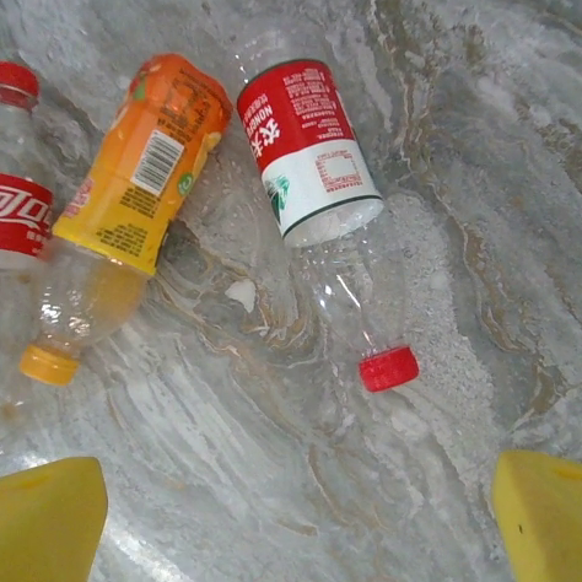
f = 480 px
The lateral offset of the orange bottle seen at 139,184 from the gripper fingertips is 9cm to the left.
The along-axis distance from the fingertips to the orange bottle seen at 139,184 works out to 20cm.
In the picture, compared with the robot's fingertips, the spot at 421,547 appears lower.
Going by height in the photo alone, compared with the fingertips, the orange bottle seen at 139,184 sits higher.
